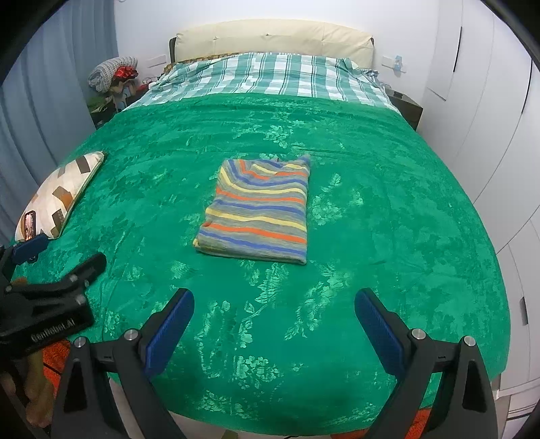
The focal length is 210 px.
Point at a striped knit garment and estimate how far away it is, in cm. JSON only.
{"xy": [255, 217], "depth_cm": 38.5}
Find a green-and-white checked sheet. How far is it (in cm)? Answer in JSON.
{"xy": [269, 73], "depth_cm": 110.2}
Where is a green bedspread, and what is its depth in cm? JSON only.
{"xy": [274, 352], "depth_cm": 26.0}
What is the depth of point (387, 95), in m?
1.19
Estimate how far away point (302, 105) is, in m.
0.79
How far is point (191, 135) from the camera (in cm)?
61.6
